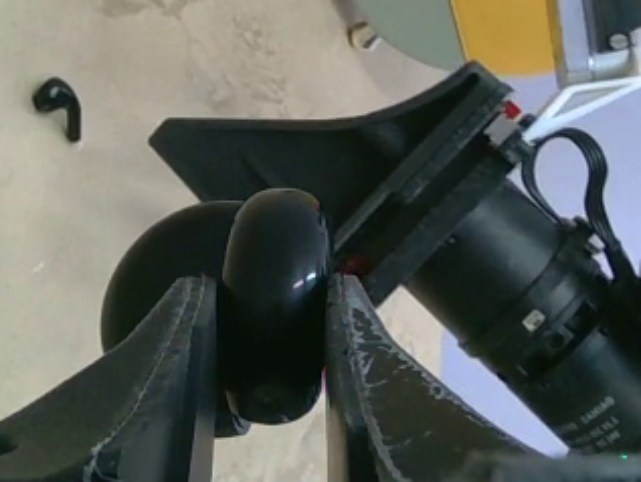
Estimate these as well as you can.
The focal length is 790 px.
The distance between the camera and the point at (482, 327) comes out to 10.8 inches.
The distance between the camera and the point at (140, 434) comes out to 3.1 inches.
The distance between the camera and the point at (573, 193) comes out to 33.3 inches.
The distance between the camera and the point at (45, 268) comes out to 13.5 inches.
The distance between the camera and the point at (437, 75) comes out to 32.8 inches.
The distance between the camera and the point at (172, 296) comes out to 5.0 inches.
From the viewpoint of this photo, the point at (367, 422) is 3.3 inches away.
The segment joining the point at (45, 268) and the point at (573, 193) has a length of 25.2 inches.
